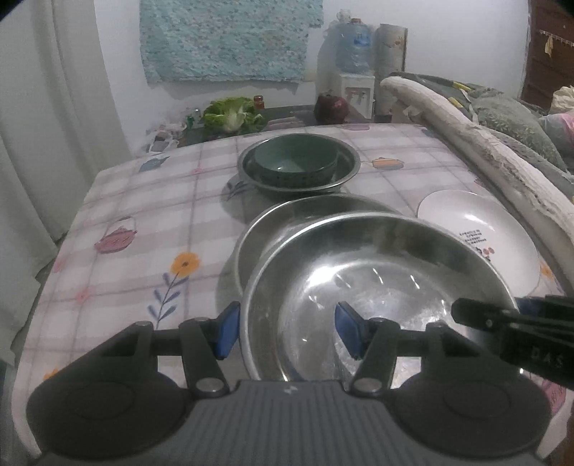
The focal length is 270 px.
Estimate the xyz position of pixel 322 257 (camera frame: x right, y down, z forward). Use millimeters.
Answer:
(23, 10, 188)

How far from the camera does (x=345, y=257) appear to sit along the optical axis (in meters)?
0.193

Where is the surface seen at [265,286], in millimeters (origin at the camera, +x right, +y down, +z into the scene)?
(-14, 25, 158)

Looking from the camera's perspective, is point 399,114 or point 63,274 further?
point 399,114

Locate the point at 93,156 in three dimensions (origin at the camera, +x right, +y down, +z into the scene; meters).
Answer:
(-1.254, -0.559, 1.312)

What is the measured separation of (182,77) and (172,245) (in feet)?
6.247

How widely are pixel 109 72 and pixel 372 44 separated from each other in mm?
1801

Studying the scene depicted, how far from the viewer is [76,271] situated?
0.938ft

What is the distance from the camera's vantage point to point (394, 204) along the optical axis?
35.4cm

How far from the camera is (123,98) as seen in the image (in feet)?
4.230

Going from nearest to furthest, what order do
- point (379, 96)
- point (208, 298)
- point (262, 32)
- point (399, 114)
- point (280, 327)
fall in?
point (280, 327) → point (208, 298) → point (399, 114) → point (262, 32) → point (379, 96)

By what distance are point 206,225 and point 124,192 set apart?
21.8 cm

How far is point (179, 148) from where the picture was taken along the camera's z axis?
51.6 cm

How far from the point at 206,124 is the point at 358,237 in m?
0.602

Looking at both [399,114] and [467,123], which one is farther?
[399,114]

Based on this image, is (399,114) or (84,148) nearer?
(399,114)

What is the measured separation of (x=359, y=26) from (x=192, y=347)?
204.7 cm

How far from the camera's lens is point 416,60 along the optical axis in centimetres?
160.6

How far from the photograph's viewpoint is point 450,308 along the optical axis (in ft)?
0.558

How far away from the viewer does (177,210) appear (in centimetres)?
36.4

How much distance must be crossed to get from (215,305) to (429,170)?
0.411 meters

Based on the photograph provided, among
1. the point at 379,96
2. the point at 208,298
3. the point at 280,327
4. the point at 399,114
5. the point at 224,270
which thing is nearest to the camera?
the point at 280,327

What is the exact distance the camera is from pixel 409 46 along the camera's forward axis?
59.95 inches
